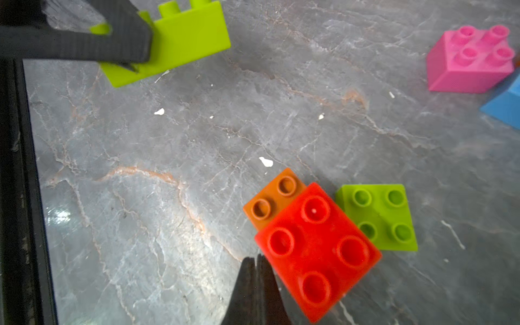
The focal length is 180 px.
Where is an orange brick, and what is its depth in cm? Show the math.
Position in the image: (286, 186)
Opposite edges: (250, 220), (297, 177)
Size in the image = sqrt((297 - 250)**2 + (220 - 177)**2) = 64 px
Actual size ~ 3.0 cm
Depth = focal length * actual size / size in the image = 180 * 3.0 / 64 = 8.4 cm
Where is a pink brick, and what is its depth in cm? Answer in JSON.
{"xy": [470, 58], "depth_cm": 10.9}
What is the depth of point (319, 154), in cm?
13.3
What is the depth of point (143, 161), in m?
0.16
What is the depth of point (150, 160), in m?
0.16
